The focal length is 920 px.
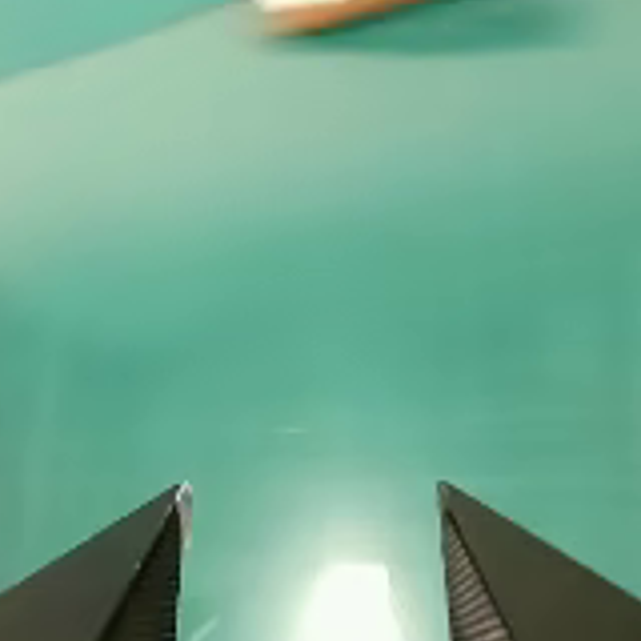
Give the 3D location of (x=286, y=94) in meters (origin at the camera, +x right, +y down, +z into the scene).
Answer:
(-0.018, -0.119, 0.492)

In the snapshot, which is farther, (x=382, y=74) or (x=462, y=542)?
(x=382, y=74)

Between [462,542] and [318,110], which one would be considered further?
[318,110]

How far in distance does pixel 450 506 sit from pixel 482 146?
314 millimetres

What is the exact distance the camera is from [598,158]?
0.43m

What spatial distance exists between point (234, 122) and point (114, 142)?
77 mm

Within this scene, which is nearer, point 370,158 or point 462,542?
point 462,542

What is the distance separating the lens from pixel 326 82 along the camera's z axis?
1.592 ft

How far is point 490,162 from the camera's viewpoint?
44.0cm

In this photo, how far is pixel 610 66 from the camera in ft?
1.44

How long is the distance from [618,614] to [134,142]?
0.45 meters

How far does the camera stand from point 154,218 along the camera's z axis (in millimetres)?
500

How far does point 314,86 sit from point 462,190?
10.2cm

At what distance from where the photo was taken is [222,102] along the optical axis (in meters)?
0.51

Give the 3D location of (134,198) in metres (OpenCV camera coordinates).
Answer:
(-0.104, -0.068, 0.509)

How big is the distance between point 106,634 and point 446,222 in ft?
1.13

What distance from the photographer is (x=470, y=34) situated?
46.6 cm

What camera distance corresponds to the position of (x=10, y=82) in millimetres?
571

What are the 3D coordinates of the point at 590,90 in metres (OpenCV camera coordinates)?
(0.123, -0.105, 0.438)

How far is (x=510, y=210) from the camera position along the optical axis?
0.43 metres

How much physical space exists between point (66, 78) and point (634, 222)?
33.9cm
